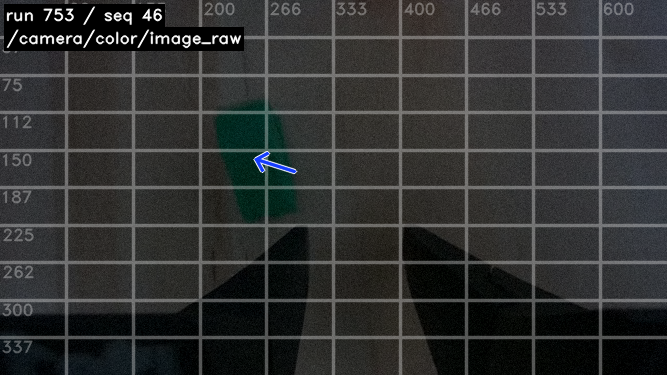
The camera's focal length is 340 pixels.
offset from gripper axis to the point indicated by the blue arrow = 34mm left and 26mm up
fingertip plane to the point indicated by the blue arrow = 9mm
